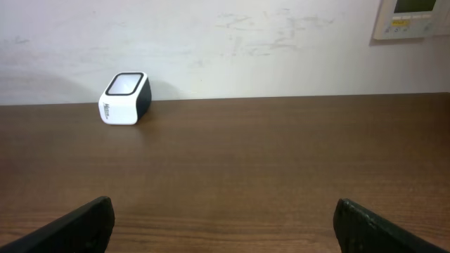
[request] Edge to edge, how wide is the scanner near (126, 98)?
(A) 1.1 in (B) 4.8 in (C) 2.3 in
[reply] (B) 4.8 in
[request] how far away is the wall panel near (412, 17) from the scanner near (126, 98)
(A) 12.9 in (B) 6.2 in (C) 26.9 in
[reply] (C) 26.9 in
[request] Depth to the wall panel near (412, 17), please.
(A) 82.1 in (B) 163.3 in (C) 41.3 in (D) 20.8 in
[reply] (D) 20.8 in
